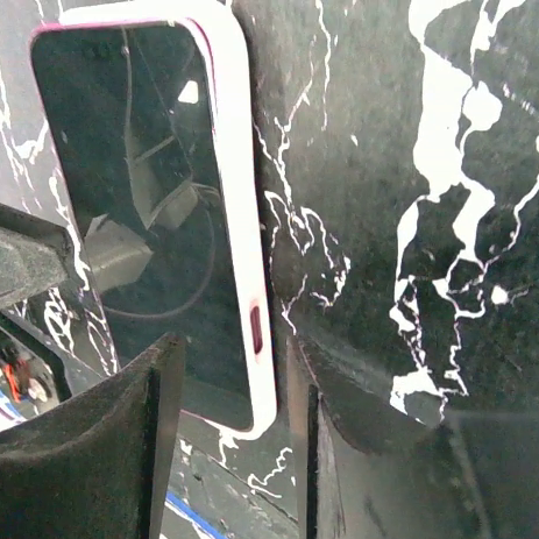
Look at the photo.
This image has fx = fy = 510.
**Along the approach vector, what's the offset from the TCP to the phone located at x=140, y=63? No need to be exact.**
Approximately 0.05 metres

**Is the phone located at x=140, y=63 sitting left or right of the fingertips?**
Left

